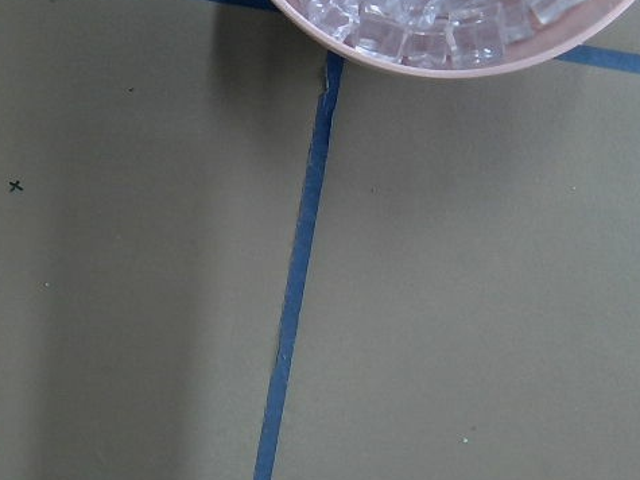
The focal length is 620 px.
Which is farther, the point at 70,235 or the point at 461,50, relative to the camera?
the point at 70,235

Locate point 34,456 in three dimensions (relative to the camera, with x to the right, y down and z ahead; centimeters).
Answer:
(-16.7, 12.7, 35.7)

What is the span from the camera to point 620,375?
371 mm

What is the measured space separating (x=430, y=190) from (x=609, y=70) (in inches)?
4.73

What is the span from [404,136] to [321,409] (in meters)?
0.164

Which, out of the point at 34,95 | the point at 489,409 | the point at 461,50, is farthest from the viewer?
the point at 489,409

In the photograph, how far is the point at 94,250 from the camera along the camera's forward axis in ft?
1.151

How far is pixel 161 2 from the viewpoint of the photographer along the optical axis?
0.343 m

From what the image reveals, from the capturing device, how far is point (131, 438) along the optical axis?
359 millimetres

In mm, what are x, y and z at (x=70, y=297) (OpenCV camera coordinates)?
(-144, 33, 352)

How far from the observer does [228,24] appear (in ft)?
1.134

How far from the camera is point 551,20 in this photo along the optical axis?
0.962 ft

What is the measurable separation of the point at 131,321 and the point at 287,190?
118 mm

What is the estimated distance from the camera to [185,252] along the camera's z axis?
353 mm

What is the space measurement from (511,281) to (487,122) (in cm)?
9.2

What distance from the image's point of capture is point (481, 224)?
0.360 metres

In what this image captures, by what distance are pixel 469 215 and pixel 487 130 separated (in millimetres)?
49

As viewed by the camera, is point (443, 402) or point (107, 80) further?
point (443, 402)

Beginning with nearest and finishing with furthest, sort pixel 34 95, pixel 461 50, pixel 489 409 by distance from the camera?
1. pixel 461 50
2. pixel 34 95
3. pixel 489 409

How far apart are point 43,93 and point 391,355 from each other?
248mm

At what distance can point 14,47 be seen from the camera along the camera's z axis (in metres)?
0.341

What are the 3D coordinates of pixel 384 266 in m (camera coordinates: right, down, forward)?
(0.037, 0.015, 0.359)
